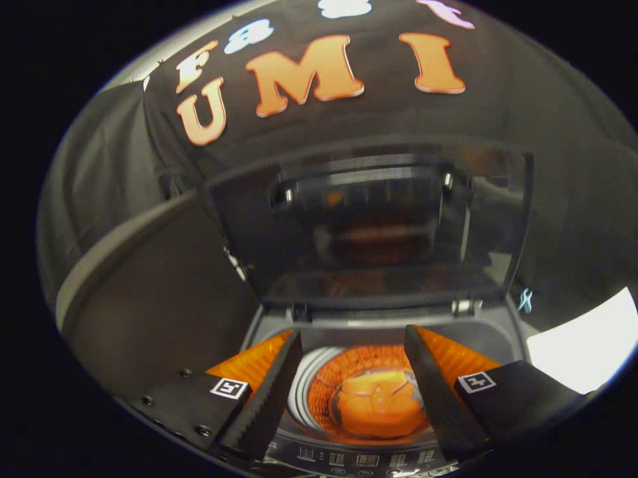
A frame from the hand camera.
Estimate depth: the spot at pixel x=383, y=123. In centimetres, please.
55.2
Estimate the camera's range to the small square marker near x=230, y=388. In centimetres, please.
6.6
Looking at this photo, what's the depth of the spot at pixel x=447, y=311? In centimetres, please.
23.1
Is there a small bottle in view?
no
